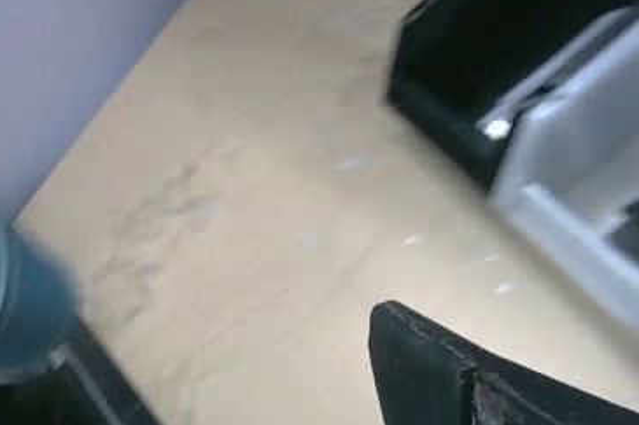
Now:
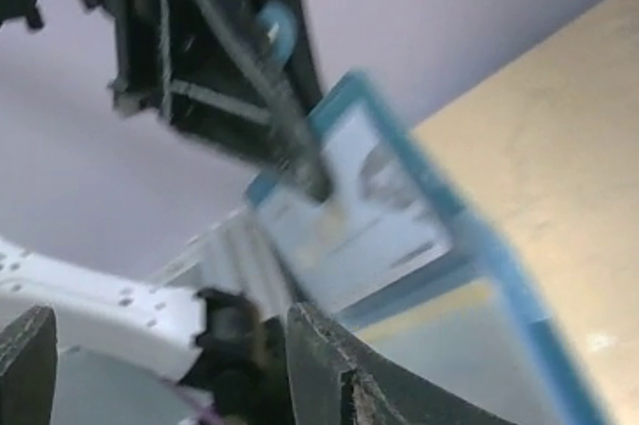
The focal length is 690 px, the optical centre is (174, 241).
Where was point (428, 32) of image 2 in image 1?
[86, 4]
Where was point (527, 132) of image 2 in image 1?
[201, 73]
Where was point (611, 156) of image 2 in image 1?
[273, 72]
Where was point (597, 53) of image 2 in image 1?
out of view
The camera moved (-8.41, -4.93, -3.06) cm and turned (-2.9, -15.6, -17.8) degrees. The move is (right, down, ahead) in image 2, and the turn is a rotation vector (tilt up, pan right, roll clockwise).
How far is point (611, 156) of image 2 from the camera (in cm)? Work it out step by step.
Same point in image 1: (273, 72)
Lens distortion: too large to triangulate
Estimated depth ≈ 59.1 cm
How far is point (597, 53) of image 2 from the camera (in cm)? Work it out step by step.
Same point in image 1: out of view, so can't triangulate
Estimated depth ≈ 66.5 cm
